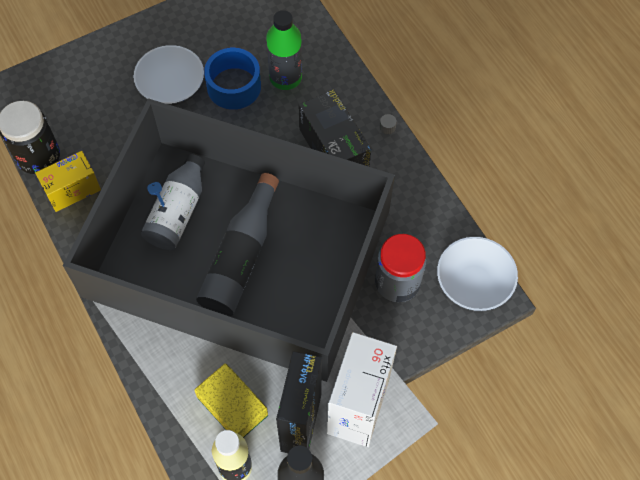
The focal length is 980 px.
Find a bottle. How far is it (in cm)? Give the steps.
Position in the image: (176, 205)
Edges: (156, 245), (197, 156)
Apparent span = √((197 - 156)² + (245 - 156)²) = 98 px
Actual span ≈ 15.7 cm
Distance from the camera = focal length × actual span / apparent span = 980 × 15.7 / 98 = 157.0 cm
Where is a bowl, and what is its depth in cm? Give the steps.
Position in the image: (477, 273)
Edges: (450, 246), (505, 301)
Apparent span = √((505 - 450)² + (301 - 246)²) = 78 px
Actual span ≈ 12.1 cm
Distance from the camera = focal length × actual span / apparent span = 980 × 12.1 / 78 = 152.0 cm
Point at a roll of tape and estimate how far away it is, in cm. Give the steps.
Position in the image: (230, 62)
Edges: (229, 48), (235, 109)
Apparent span = √((235 - 229)² + (109 - 48)²) = 61 px
Actual span ≈ 10.5 cm
Distance from the camera = focal length × actual span / apparent span = 980 × 10.5 / 61 = 168.7 cm
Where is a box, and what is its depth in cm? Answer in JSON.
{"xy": [332, 129], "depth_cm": 154.2}
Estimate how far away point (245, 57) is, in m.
1.64
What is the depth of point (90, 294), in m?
1.47
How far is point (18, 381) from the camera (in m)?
2.08
